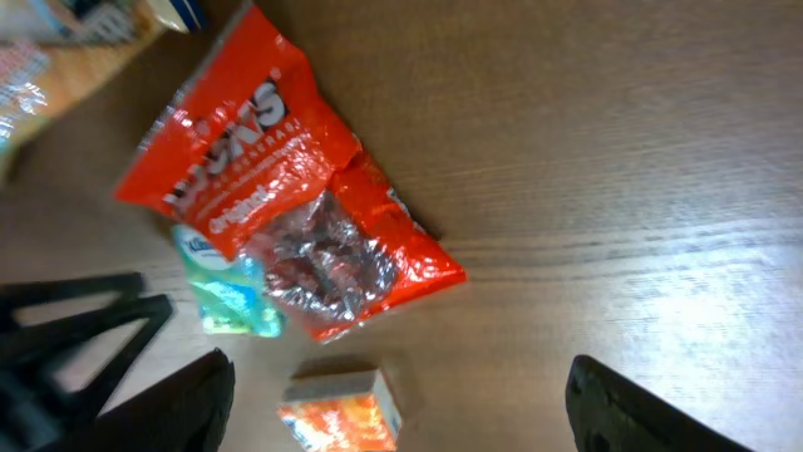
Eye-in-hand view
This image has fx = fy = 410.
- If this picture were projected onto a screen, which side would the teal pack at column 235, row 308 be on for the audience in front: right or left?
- left
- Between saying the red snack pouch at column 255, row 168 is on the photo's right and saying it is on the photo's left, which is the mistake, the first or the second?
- the first
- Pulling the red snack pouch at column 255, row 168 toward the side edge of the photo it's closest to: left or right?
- left
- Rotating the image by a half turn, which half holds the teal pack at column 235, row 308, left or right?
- right
